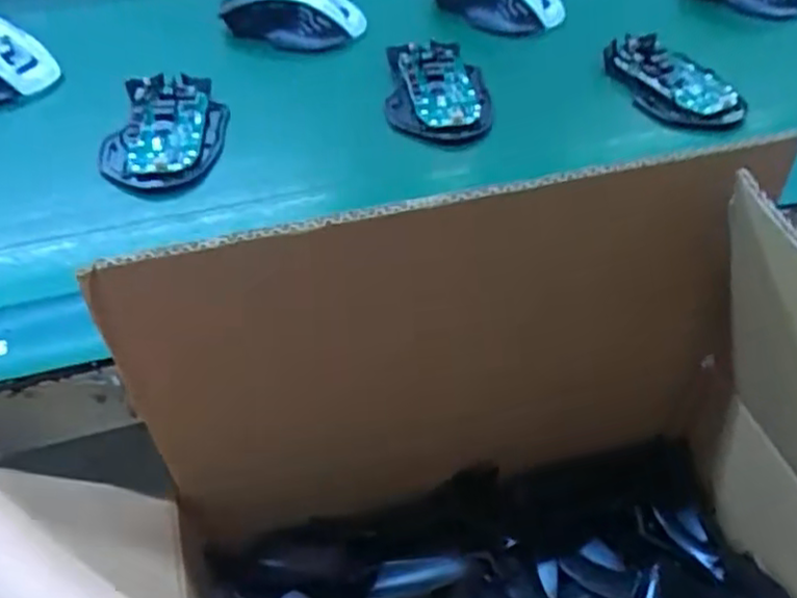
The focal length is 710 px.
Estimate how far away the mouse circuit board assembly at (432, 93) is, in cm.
50.3
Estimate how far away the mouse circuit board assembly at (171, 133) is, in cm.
48.6
